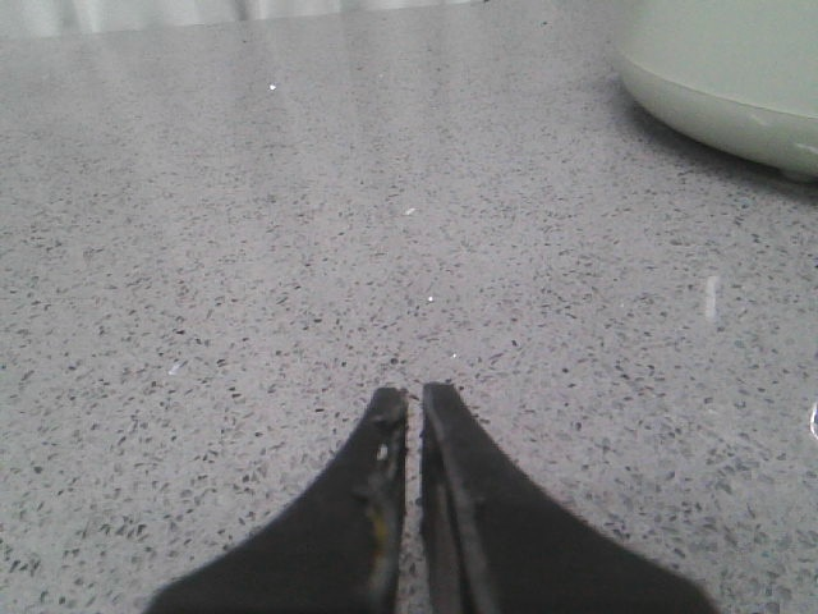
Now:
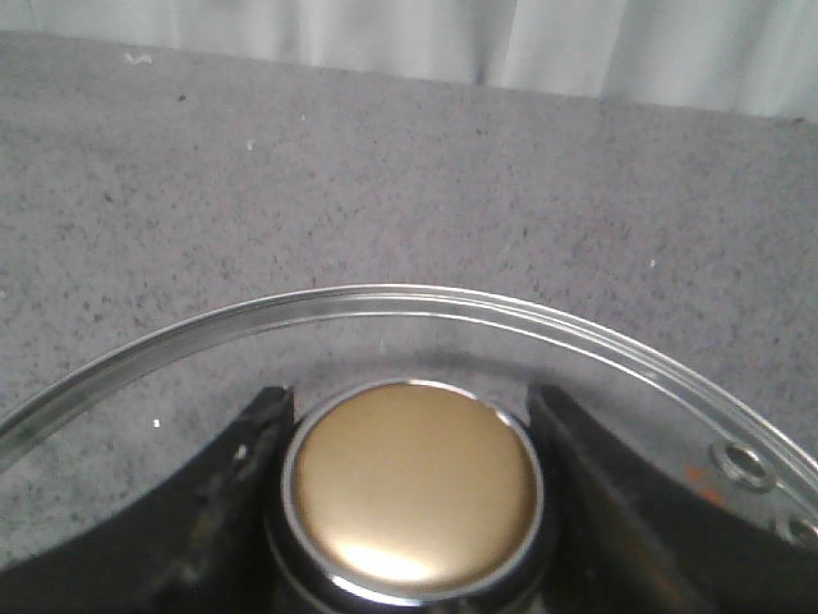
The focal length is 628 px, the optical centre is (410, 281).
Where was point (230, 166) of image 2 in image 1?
[30, 91]
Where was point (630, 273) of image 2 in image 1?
[365, 81]
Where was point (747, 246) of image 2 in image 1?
[446, 57]
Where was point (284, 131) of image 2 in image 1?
[75, 67]
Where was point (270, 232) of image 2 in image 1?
[73, 113]
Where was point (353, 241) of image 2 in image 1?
[147, 104]
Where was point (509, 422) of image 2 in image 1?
moved
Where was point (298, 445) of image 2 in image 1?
moved
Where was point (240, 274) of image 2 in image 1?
[52, 134]
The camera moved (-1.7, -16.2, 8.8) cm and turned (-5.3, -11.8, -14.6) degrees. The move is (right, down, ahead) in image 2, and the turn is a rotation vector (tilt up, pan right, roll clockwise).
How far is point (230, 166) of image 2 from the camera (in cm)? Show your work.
Match in image 1: (30, 91)
Lens distortion: small
Without the rotation = (30, 91) rotated by (5.3, 11.8, 14.6) degrees = (239, -25)
Disparity in y = -25 - 166 = -191 px
Pixels from centre = -25 - 281 = -306 px
Depth = (focal length * move down - pixels from centre * move ahead) / disparity = (628 * (-16.2) - (-306) * 8.8) / (-191) = (-10173.6 - (-2692.8)) / (-191) = -7480.8 / (-191) = 39.2 cm
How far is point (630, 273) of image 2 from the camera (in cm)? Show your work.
Match in image 1: (365, 81)
Lens distortion: small
Without the rotation = (365, 81) rotated by (5.3, 11.8, 14.6) degrees = (557, 23)
Disparity in y = 23 - 273 = -250 px
Pixels from centre = 23 - 281 = -258 px
Depth = (focal length * move down - pixels from centre * move ahead) / disparity = (628 * (-16.2) - (-258) * 8.8) / (-250) = (-10173.6 - (-2270.4)) / (-250) = -7903.2 / (-250) = 31.6 cm
